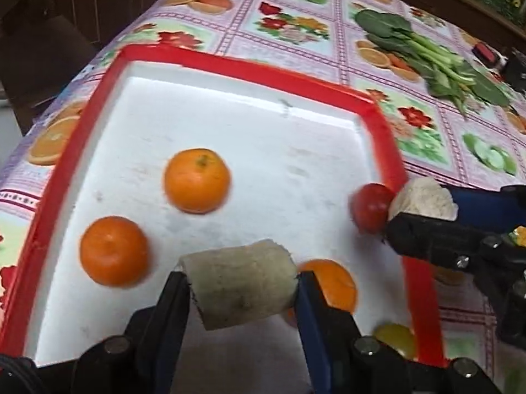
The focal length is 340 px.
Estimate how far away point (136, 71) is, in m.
0.24
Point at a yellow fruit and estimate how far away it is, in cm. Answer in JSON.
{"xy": [396, 338], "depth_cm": 14.9}
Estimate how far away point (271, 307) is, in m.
0.11
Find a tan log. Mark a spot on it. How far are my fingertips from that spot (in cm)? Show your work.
Where the fingertips would meet: at (239, 281), depth ≈ 13.1 cm
Tan log: at (244, 284), depth ≈ 10.7 cm
Forward = object depth - fingertip depth = 10.7 - 13.1 = -2.4 cm
Right of the fingertips ≈ 0.2 cm
Down from the fingertips ≈ -0.5 cm
Straight-line distance = √(forward² + right² + down²) = √((-2.4)² + 0.2² + (-0.5)²) = 2.5 cm
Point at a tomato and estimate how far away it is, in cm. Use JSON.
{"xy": [371, 206], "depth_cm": 19.0}
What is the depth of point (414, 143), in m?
0.27
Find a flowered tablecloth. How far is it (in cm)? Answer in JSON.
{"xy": [299, 18], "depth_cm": 37.6}
